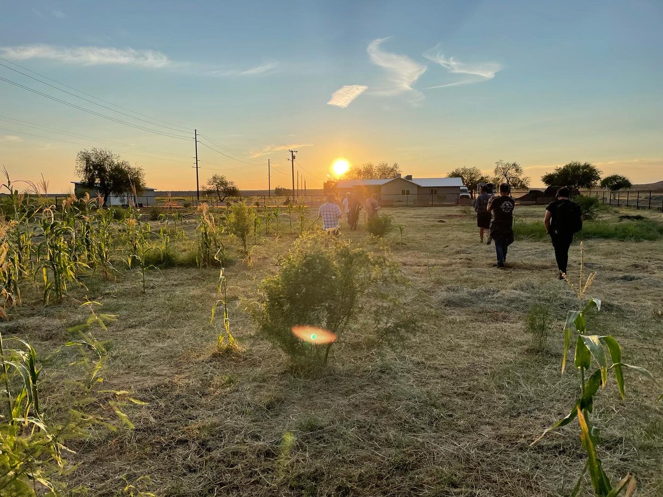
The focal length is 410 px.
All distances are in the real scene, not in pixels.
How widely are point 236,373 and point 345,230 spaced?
12313 millimetres

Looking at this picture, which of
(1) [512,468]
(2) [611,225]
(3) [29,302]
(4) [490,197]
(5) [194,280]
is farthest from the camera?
(2) [611,225]

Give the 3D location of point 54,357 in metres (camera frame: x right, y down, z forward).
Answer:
(-2.71, 1.06, 4.06)

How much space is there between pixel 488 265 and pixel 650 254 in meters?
4.35

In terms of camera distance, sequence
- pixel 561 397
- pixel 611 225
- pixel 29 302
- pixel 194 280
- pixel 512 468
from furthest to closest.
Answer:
pixel 611 225, pixel 194 280, pixel 29 302, pixel 561 397, pixel 512 468

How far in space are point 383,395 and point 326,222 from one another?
6961 mm

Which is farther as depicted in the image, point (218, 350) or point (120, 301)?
point (120, 301)

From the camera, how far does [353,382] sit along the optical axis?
3492 millimetres

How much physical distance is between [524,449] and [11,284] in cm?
659

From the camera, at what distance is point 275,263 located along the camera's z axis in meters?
9.12

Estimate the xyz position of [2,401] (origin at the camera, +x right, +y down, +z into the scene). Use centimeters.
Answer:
(-248, 115, 313)

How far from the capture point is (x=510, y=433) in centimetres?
272

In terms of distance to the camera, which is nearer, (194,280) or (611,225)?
(194,280)

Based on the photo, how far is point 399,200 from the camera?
52750mm

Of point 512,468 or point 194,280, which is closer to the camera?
point 512,468

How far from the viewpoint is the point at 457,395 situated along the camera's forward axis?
10.7ft

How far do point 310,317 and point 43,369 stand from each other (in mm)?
2499

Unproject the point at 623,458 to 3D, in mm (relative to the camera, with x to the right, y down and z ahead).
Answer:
(1722, 1240, 2443)

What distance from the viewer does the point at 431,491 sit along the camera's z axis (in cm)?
223

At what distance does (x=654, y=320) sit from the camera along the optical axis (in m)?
5.06

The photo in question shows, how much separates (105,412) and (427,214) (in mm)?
26522

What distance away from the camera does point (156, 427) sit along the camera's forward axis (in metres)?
2.87

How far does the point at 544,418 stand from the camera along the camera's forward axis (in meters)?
2.89
